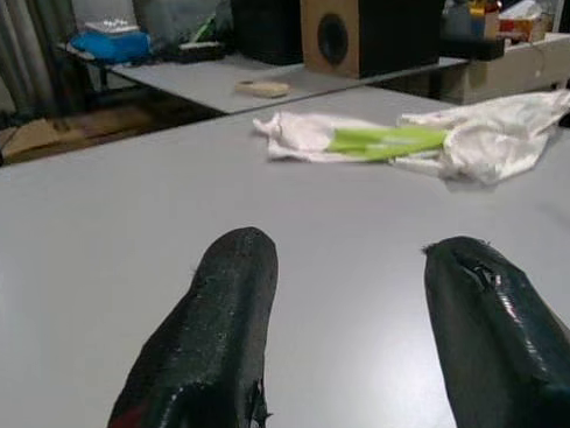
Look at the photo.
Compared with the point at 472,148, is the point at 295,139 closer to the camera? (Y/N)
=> N
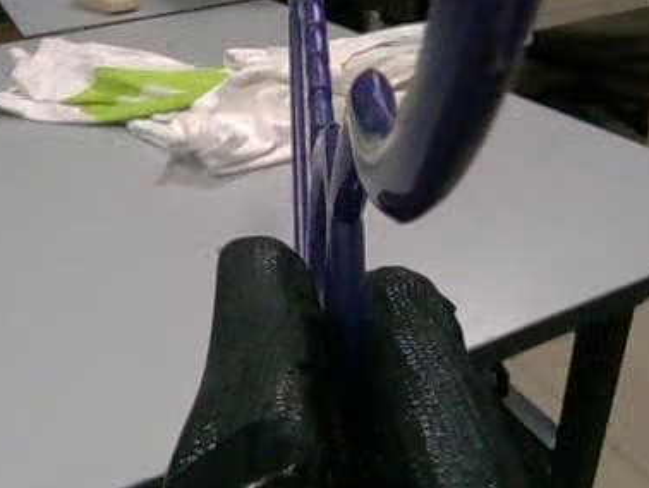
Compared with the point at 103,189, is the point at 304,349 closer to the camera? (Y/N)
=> Y
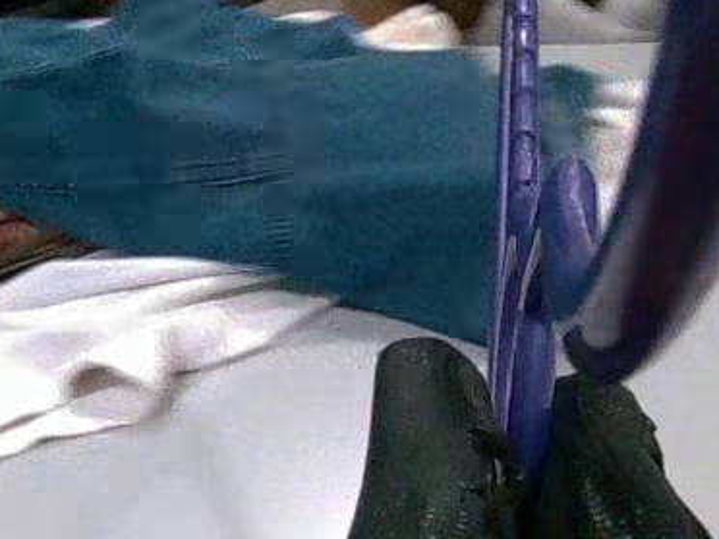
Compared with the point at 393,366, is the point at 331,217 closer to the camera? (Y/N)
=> N
